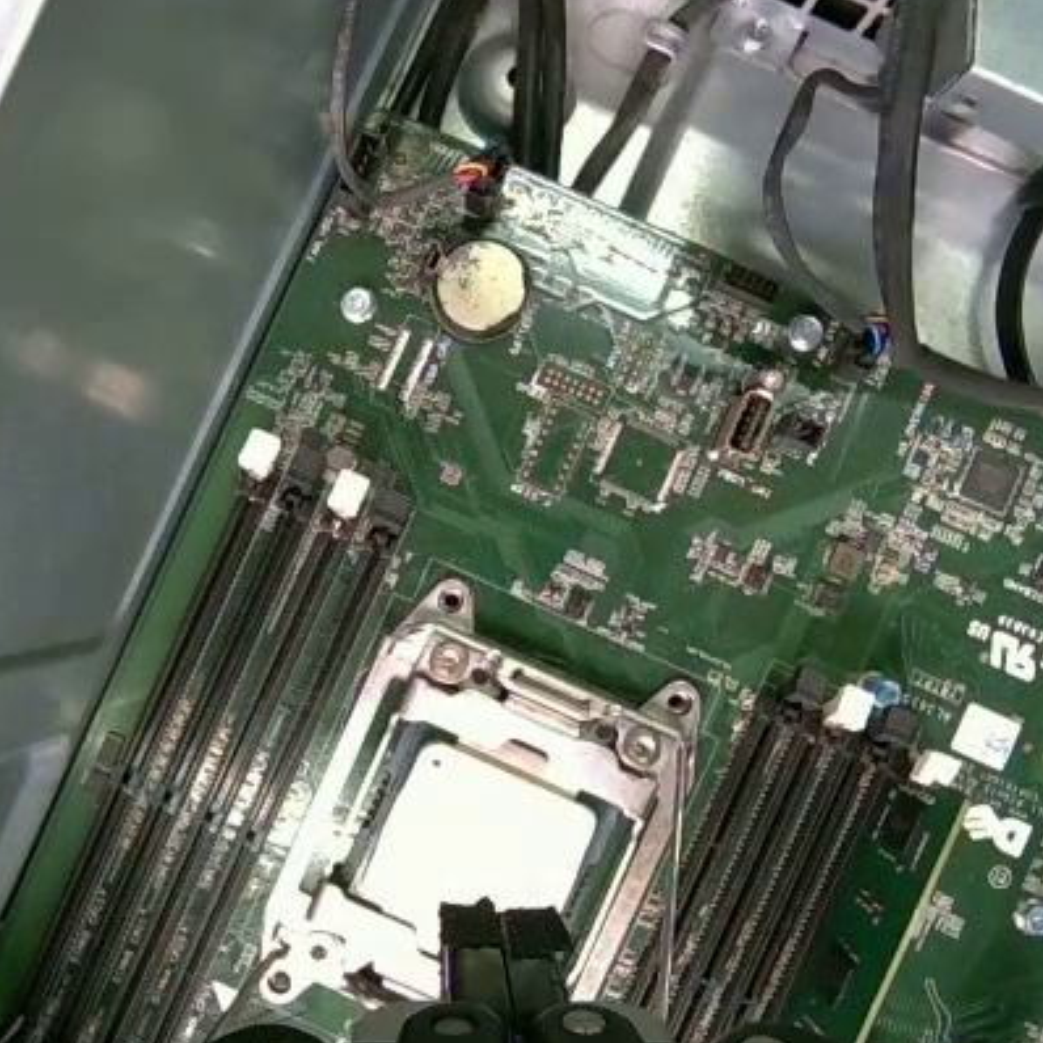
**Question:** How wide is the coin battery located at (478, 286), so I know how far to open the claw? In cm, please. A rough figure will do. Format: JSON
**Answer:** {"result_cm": 2}

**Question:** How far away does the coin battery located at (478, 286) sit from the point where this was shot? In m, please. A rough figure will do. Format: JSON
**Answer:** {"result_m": 0.23}

